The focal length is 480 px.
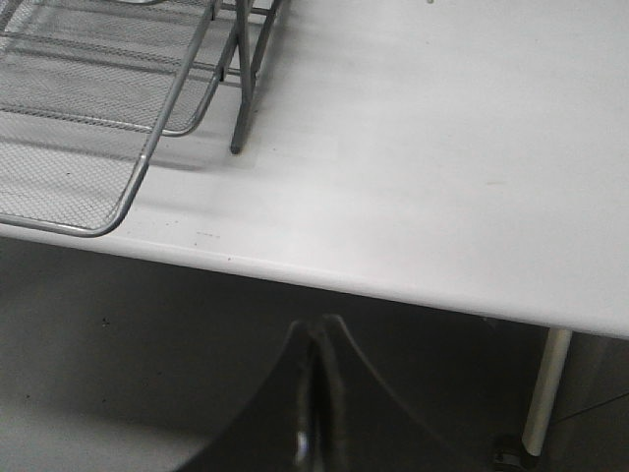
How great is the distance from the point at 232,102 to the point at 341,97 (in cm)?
11.2

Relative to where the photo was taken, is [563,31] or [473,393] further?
[473,393]

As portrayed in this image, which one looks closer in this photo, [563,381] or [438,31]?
[438,31]

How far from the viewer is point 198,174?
44.7 cm

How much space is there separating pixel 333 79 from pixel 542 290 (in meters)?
0.29

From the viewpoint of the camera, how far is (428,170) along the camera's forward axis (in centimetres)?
45.8

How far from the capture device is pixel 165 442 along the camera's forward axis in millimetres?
1079

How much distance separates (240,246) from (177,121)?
0.401 feet

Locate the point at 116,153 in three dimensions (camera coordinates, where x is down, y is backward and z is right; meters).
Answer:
(-0.066, -0.457, -0.183)

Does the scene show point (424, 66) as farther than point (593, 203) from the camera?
Yes

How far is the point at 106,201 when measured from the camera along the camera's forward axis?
43.0 centimetres

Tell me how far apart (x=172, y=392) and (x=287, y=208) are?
0.87 m

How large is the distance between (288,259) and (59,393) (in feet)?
3.26

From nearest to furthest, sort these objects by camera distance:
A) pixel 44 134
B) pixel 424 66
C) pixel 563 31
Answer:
pixel 44 134, pixel 424 66, pixel 563 31

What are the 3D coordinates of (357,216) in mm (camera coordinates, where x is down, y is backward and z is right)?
(-7, -429, 41)

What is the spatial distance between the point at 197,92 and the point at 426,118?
227 millimetres

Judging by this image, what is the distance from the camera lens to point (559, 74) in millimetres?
531

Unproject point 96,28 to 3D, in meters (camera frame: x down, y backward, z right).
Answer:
(-0.215, -0.534, -0.234)

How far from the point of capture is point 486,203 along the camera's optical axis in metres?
0.44

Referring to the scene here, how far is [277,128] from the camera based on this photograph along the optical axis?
0.48 metres

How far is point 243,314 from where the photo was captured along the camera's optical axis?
122.3 centimetres

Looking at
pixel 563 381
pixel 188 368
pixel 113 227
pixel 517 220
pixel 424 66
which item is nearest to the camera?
pixel 113 227

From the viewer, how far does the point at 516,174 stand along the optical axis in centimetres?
45.9
